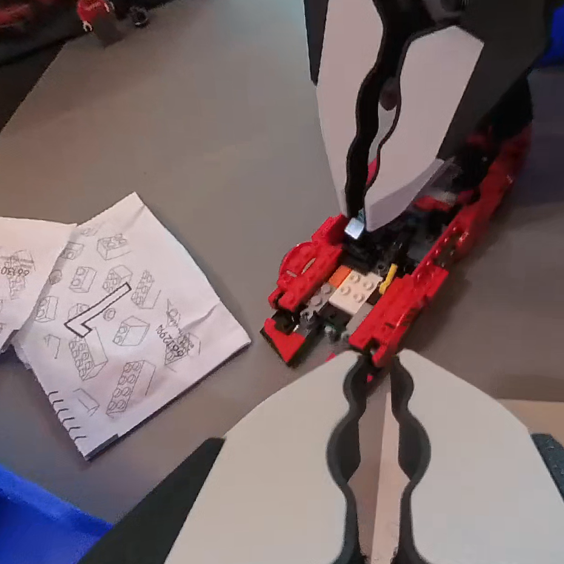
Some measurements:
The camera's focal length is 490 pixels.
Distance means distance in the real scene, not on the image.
Q: How far off is the spot at pixel (487, 278) from the spot at pixel (239, 218)? Use a full sentence.
A: A string stretched from the spot at pixel (239, 218) to the spot at pixel (487, 278) would measure 5.7 inches.
Q: Roughly how far is the spot at pixel (19, 557) from the spot at pixel (471, 28) in the actual scene? Use a full sentence.
A: The estimated distance from the spot at pixel (471, 28) to the spot at pixel (19, 557) is 10.6 inches.
Q: Say the depth of the spot at pixel (194, 151). Use a full sentence.
A: The distance from the camera to the spot at pixel (194, 151) is 13.8 inches.
Q: Would you say the spot at pixel (487, 278) is behind the spot at pixel (471, 28), depth-wise, from the camera's view?
A: yes
Q: What's the depth of the spot at pixel (242, 170) in this frame? Use a full sentence.
A: The camera sees the spot at pixel (242, 170) at a depth of 13.0 inches.
Q: What's the distance from my viewpoint to the spot at pixel (239, 218)? Use a full sentence.
A: From the lens, the spot at pixel (239, 218) is about 12.1 inches away.
